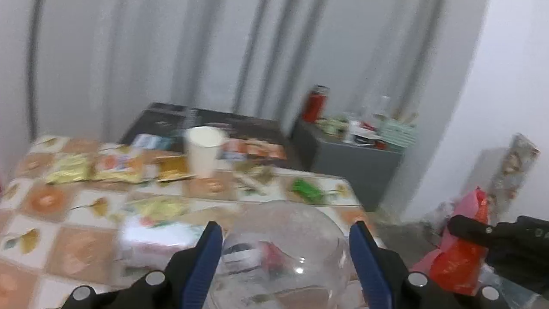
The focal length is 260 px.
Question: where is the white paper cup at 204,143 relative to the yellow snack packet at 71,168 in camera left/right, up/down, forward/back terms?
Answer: Right by 23.8 centimeters; up by 4.6 centimeters; forward by 11.2 centimeters.

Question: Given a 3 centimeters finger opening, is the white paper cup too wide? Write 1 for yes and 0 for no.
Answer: 1

